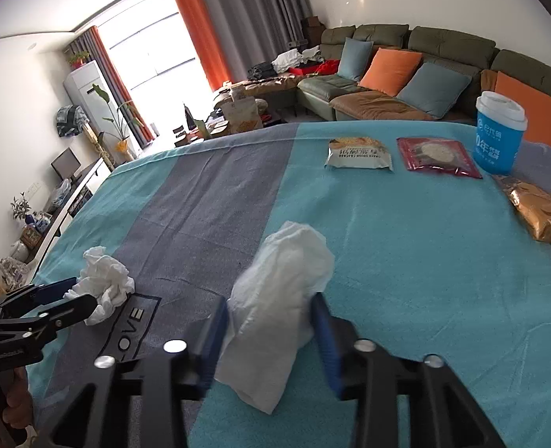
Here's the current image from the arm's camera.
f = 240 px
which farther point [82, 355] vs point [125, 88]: Point [125, 88].
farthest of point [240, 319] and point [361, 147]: Point [361, 147].
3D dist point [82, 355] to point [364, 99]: 151.0 centimeters.
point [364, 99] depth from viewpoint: 119.6 centimeters.
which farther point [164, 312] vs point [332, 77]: Point [332, 77].
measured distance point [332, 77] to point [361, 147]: 188.7 centimeters.
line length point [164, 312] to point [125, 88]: 362.6 centimeters.
